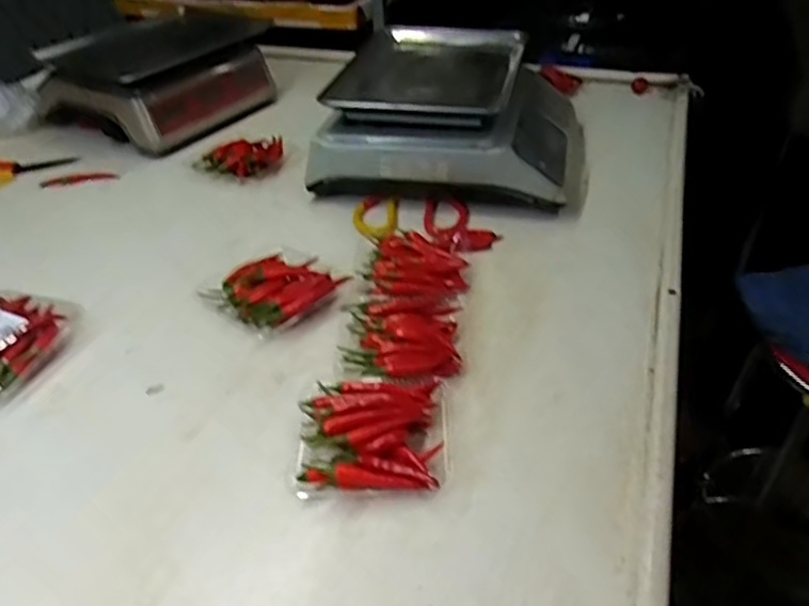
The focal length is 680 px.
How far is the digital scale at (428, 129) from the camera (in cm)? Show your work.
Edges: (310, 142), (584, 159)
Physical size: about 39.0 cm
Size in the image = sqrt((584 - 310)^2 + (159 - 142)^2) = 275 px
Distance from the camera = focal length * physical size / size in the image = 680 * 39.0 / 275 = 96.4 cm
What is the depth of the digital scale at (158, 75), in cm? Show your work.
Edges: (39, 106), (271, 72)
Physical size: about 38.7 cm
Size in the image = sqrt((271 - 39)^2 + (106 - 72)^2) = 234 px
Distance from the camera = focal length * physical size / size in the image = 680 * 38.7 / 234 = 112.5 cm
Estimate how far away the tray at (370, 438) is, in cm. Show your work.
Edges: (300, 436), (445, 436)
Physical size: about 11.6 cm
Size in the image = 445 - 300 = 145 px
Distance from the camera = focal length * physical size / size in the image = 680 * 11.6 / 145 = 54.4 cm
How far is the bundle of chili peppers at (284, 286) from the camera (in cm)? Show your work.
Edges: (200, 294), (350, 276)
Physical size: about 16.0 cm
Size in the image = sqrt((350 - 200)^2 + (294 - 276)^2) = 151 px
Distance from the camera = focal length * physical size / size in the image = 680 * 16.0 / 151 = 72.1 cm
